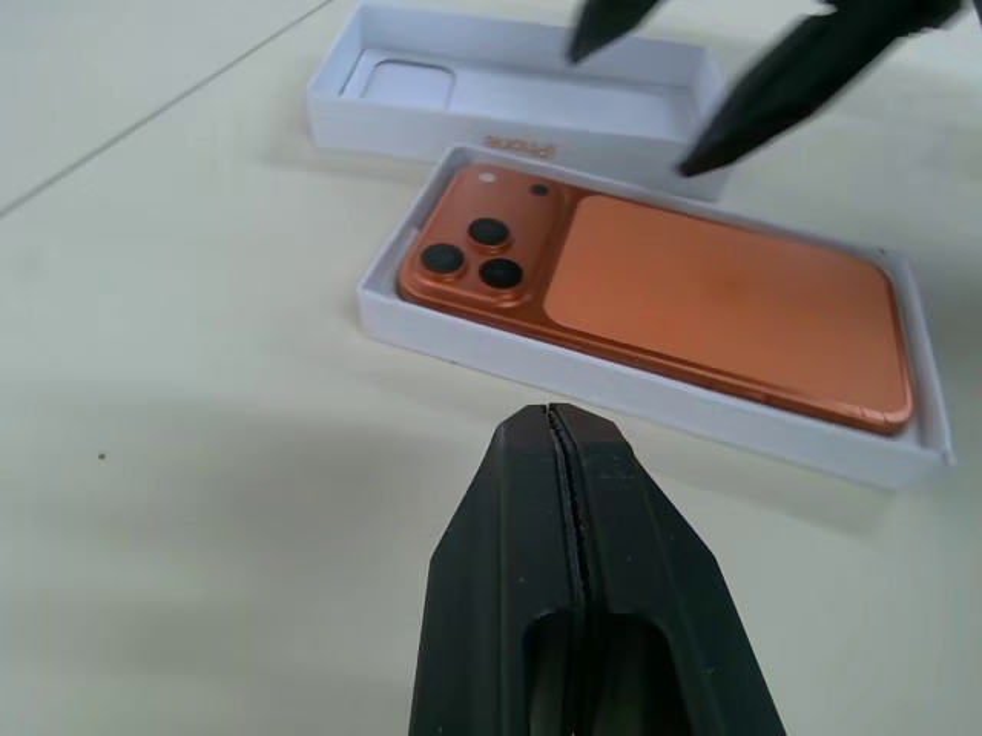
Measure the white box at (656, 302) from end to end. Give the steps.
True span ~ 17.5 cm
Edge pixels: (398, 228), (940, 385)
Span in the image = sqrt((940 - 398)**2 + (385 - 228)**2) = 564 px
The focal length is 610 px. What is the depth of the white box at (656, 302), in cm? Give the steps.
Distance = focal length * true span / span in the image = 610 * 17.5 / 564 = 18.9 cm
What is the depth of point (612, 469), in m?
0.072
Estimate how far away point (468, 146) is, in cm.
23.8
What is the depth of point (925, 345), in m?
0.189
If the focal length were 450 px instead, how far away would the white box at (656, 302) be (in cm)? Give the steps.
Distance = focal length * true span / span in the image = 450 * 17.5 / 564 = 14.0 cm
